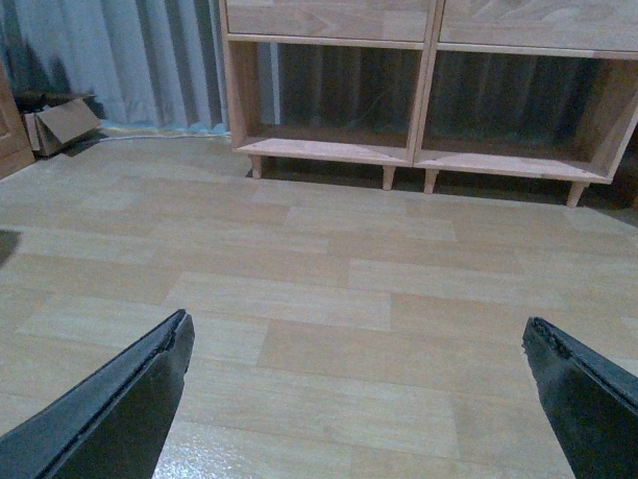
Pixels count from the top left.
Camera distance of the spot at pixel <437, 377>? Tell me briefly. 73.9cm, roughly.
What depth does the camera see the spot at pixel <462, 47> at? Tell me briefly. Around 112.9cm.
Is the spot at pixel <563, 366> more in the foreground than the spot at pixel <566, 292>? Yes.
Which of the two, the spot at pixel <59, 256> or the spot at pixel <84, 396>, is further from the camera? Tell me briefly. The spot at pixel <59, 256> lies farther out.
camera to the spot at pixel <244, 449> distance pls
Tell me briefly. Its depth is about 61.6cm.
